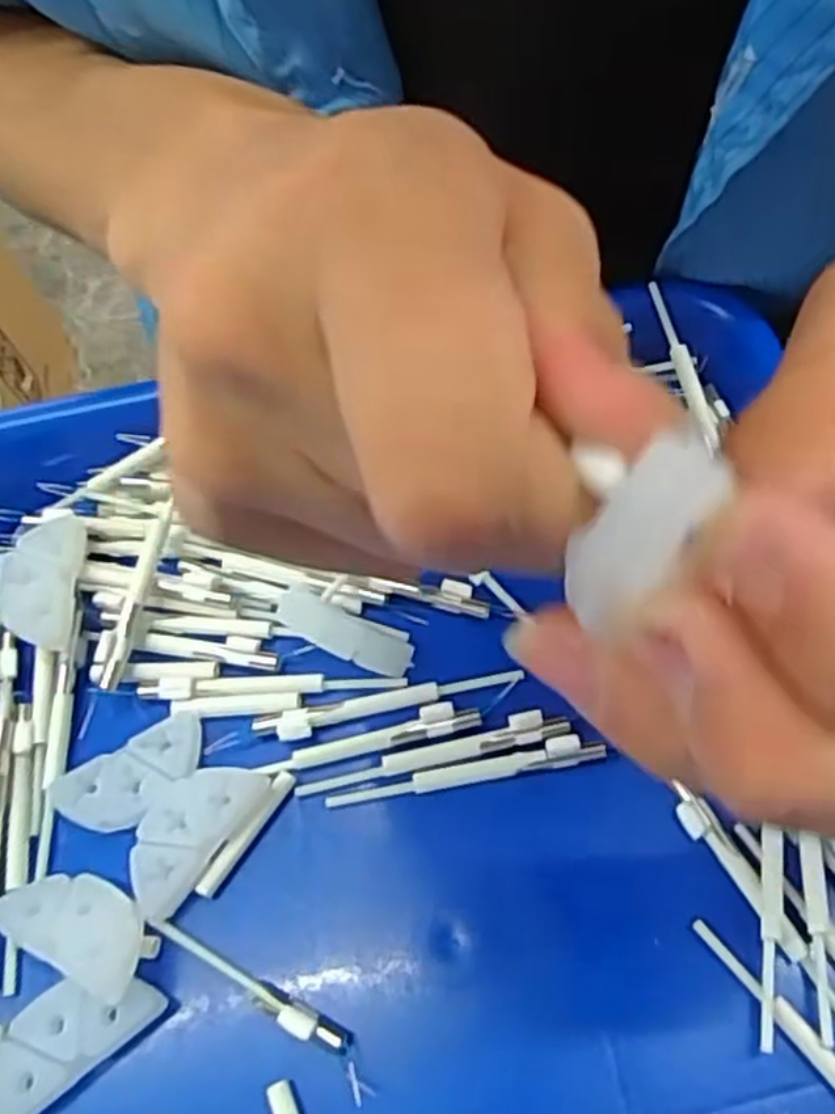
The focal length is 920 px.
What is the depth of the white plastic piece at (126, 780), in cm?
22.9
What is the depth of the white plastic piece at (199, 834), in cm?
22.0
